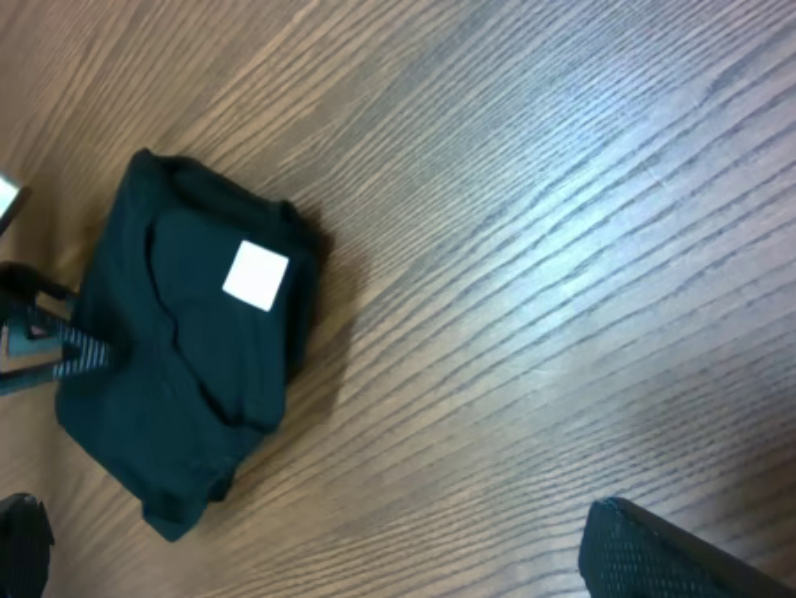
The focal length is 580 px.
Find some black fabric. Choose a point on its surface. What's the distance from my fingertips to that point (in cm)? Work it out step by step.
Where the fingertips would meet: pixel (313, 526), depth ≈ 9.5 cm
Black fabric: pixel (172, 414), depth ≈ 37.4 cm
Forward = object depth - fingertip depth = 37.4 - 9.5 = 27.9 cm
Right of the fingertips ≈ -9.3 cm
Down from the fingertips ≈ 3.0 cm
Distance = √(forward² + right² + down²) = √(27.9² + (-9.3)² + 3.0²) = 29.6 cm
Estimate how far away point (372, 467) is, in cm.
32.6
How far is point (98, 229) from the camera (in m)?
0.44
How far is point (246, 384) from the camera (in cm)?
34.5
